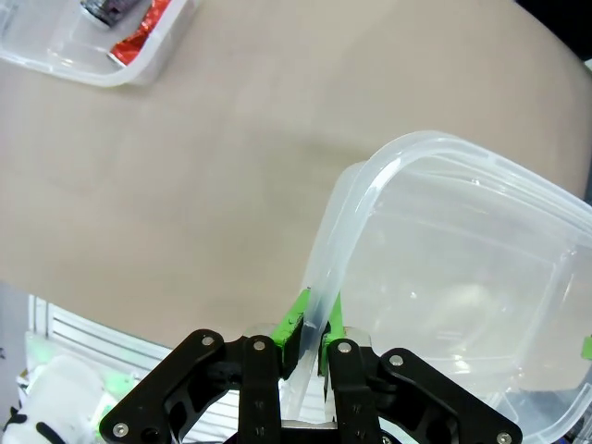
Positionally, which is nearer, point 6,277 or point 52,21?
point 52,21

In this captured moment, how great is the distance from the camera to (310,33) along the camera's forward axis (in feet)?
1.070

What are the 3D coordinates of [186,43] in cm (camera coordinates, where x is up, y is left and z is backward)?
(19.7, 11.8, -31.2)

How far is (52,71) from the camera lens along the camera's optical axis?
205mm

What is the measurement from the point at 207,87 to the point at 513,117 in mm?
392

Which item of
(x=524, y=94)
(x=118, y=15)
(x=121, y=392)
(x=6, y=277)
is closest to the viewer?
(x=118, y=15)

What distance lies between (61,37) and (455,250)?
47.1 cm

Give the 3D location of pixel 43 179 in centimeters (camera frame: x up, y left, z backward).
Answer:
(5.5, 29.7, -31.4)

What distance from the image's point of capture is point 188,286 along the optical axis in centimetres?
35.7

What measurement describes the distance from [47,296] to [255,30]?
406 millimetres

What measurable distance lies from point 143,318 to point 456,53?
0.501 meters

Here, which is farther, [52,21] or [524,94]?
[524,94]

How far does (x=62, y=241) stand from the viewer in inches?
12.97

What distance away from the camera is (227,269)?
35.9 cm

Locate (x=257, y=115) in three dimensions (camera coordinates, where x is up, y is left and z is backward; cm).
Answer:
(11.7, 4.0, -33.5)

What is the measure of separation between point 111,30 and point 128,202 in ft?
0.663

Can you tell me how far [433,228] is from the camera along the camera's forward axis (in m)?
0.218

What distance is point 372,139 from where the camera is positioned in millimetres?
355

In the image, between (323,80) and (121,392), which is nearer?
(323,80)

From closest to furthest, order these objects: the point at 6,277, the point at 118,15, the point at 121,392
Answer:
the point at 118,15 → the point at 6,277 → the point at 121,392

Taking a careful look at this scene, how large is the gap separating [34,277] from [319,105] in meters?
0.406

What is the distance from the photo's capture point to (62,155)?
31.3 centimetres

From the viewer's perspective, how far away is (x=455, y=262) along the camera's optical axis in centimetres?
22.7
